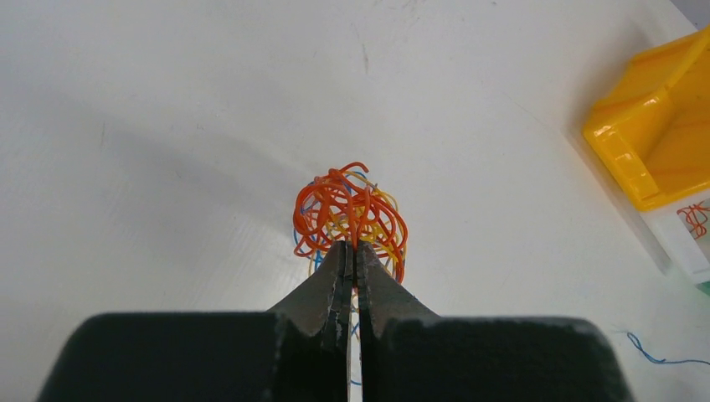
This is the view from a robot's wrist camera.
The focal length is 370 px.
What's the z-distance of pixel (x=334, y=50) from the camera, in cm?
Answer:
Looks like 33.3 centimetres.
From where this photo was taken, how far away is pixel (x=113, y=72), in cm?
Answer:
Roughly 27.7 centimetres.
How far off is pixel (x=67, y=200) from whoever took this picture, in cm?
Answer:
Approximately 26.7 centimetres.
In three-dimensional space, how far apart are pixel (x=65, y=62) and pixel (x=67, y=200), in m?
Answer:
~0.101 metres
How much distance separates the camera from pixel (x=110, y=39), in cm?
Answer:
27.7 centimetres.
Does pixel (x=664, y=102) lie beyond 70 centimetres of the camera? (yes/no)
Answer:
no
